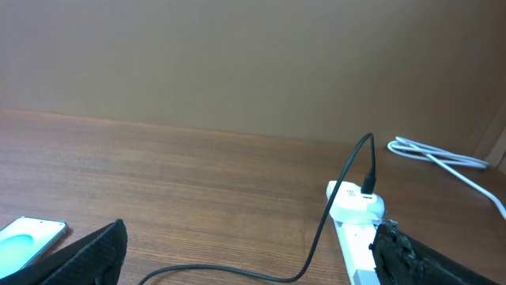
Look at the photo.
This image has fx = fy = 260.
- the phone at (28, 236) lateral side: left
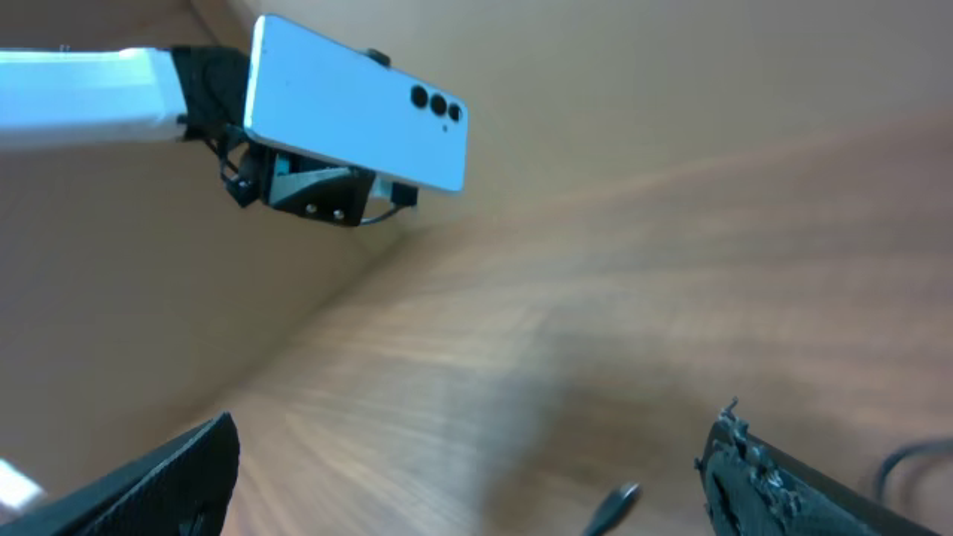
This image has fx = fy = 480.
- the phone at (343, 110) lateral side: left
